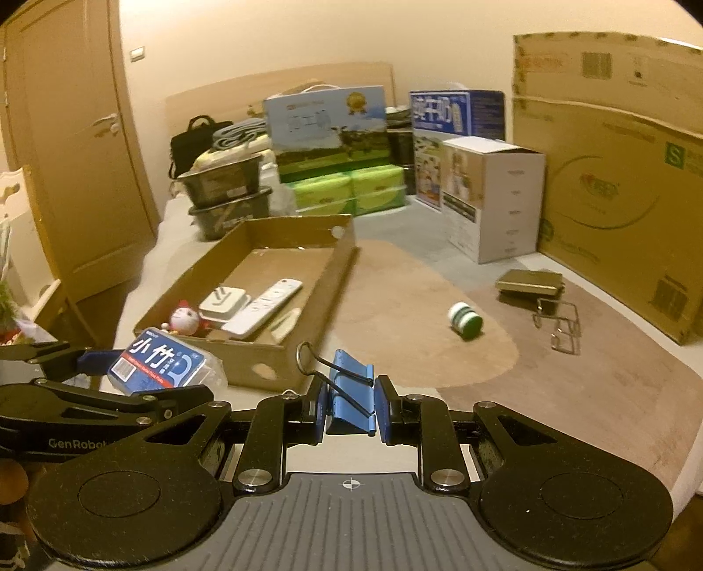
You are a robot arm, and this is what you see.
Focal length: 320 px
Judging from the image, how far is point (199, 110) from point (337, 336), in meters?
Best guess: 1.649 meters.
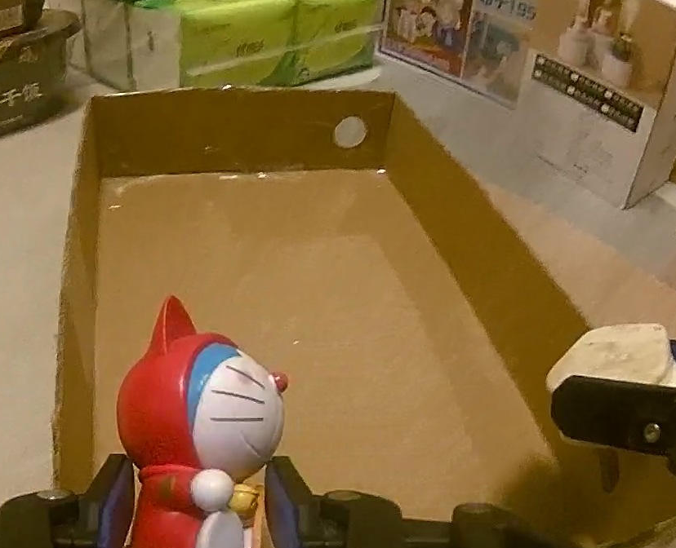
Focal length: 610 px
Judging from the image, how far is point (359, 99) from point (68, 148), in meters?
Best guess: 0.228 meters.
